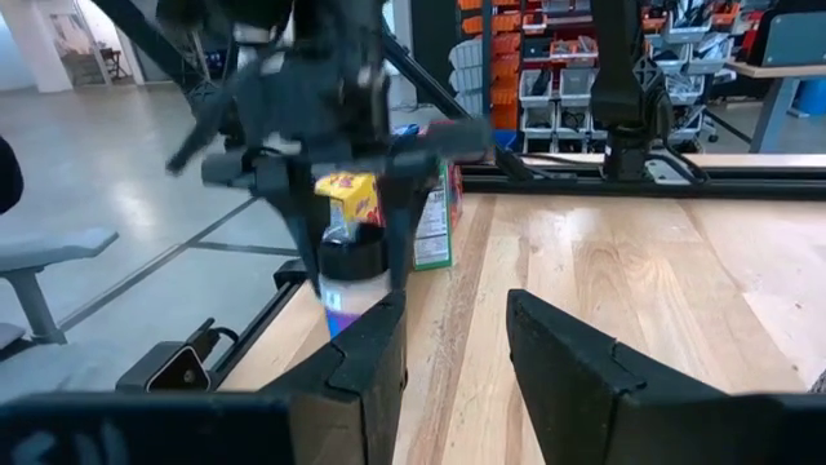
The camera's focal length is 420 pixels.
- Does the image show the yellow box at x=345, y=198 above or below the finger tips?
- above
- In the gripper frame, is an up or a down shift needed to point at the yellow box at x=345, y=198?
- down
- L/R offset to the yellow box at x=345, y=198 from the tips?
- 6.6 centimetres to the left
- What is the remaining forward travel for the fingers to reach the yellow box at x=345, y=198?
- 22.4 centimetres
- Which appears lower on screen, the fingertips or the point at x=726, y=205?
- the fingertips
